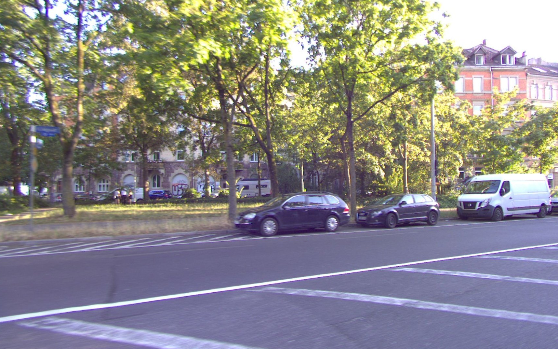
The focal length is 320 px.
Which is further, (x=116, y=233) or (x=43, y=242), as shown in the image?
(x=116, y=233)

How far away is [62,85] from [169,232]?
9368 millimetres

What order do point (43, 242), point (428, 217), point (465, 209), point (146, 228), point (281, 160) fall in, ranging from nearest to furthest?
point (43, 242) < point (146, 228) < point (428, 217) < point (465, 209) < point (281, 160)

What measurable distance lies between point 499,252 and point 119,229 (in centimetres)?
1107

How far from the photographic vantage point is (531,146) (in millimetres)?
23444

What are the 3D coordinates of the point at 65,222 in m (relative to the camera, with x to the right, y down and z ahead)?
(-7.56, 1.62, 11.60)

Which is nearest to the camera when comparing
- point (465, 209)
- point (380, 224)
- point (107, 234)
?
point (107, 234)

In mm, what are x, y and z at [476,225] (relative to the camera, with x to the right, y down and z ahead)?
(7810, 1927, 12340)

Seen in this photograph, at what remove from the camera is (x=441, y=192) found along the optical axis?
82.8 ft

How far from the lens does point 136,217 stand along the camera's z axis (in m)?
14.2

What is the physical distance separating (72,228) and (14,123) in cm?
2556

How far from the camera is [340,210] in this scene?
12227 millimetres

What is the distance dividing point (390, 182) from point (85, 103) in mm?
19826

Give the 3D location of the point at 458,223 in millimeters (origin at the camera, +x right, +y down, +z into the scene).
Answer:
(7432, 1964, 12977)

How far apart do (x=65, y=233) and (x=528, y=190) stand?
71.6 feet

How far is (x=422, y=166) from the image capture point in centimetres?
2769

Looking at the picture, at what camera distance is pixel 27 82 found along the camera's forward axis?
45.2 feet

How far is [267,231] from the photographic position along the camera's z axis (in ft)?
35.4

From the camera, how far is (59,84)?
49.0ft

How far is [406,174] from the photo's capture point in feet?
90.8

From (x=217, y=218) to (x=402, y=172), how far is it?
15166 millimetres

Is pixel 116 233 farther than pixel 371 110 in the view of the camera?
No

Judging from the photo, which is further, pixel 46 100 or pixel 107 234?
pixel 46 100
